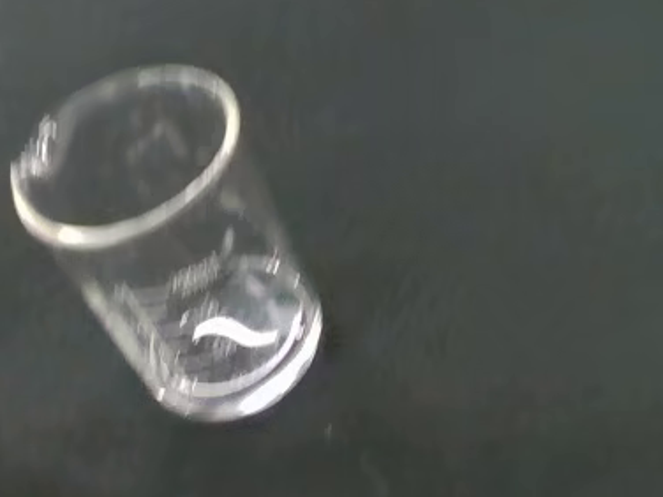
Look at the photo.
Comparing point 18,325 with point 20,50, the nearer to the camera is point 18,325.
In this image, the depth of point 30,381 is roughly 0.376 m.
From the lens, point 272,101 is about 0.441 m away.
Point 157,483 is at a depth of 0.335 m.
